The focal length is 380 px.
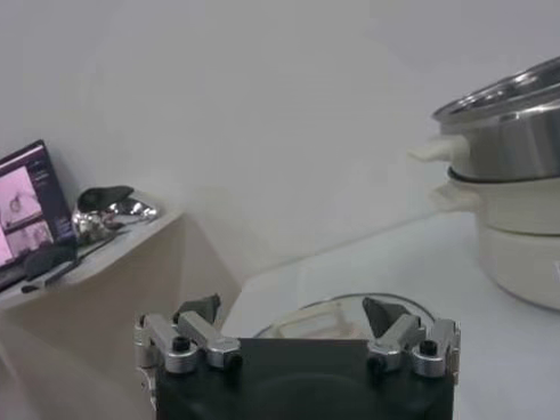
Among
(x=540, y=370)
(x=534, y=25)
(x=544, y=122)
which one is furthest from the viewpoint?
(x=534, y=25)

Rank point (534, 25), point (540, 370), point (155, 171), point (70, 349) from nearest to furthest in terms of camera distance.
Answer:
point (540, 370), point (534, 25), point (155, 171), point (70, 349)

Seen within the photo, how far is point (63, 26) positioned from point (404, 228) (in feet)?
2.709

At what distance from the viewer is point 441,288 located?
50.5 centimetres

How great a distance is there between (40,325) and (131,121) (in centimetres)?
61.8

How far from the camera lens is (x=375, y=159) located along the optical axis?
75.3cm

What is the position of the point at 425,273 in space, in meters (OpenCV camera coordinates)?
(0.218, 0.094, 0.558)

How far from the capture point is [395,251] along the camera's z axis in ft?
2.185

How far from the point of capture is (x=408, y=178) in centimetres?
75.1

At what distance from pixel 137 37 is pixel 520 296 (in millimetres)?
800

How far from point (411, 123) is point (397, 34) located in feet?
0.538

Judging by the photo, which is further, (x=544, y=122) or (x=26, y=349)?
(x=26, y=349)

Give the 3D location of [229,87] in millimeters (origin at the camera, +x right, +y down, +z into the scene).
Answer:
(-102, -249, 763)

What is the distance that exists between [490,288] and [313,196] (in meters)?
0.404

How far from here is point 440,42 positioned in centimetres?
67.9

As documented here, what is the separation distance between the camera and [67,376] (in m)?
1.020

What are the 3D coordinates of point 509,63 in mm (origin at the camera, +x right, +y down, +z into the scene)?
(412, -263, 669)

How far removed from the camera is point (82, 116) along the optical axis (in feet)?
2.734

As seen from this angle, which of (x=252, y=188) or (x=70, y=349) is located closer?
(x=252, y=188)

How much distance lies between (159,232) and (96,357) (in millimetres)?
416

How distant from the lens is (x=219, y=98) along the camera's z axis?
772mm

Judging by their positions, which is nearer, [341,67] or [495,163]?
[495,163]

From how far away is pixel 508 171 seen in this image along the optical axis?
1.107ft
